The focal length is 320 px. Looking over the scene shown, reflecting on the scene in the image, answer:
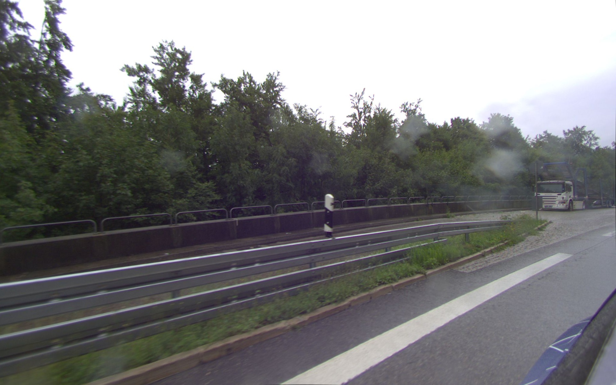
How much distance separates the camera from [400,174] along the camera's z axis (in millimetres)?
23900

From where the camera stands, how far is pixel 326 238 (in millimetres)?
12423

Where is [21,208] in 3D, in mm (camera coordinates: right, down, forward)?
(-9286, 610, 10479)

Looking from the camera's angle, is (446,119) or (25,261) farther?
(446,119)

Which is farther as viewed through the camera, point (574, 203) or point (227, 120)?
point (574, 203)

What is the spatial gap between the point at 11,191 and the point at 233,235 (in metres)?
8.42

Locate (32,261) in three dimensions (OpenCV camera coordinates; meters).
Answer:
(-6.71, 1.73, 7.87)

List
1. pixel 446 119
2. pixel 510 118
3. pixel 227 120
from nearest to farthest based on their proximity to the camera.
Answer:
pixel 227 120
pixel 446 119
pixel 510 118

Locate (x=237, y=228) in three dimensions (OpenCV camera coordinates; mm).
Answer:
(-2439, 1393, 11700)

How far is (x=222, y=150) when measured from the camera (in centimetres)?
2037

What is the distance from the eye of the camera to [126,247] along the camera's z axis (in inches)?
365

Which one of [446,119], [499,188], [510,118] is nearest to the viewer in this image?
[499,188]

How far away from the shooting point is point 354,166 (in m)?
22.1

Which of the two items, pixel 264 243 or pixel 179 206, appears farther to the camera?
pixel 179 206

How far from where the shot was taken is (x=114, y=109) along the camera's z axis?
25.7 meters

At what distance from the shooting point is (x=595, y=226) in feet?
47.2

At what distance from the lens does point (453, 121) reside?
185 feet

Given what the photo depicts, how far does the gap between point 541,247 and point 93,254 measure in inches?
478

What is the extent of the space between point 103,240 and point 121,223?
4760 mm

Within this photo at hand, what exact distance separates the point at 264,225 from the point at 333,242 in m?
2.88

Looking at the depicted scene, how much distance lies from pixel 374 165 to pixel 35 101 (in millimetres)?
21063

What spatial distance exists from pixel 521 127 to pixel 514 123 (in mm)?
1391

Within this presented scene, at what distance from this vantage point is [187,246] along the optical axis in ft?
33.9
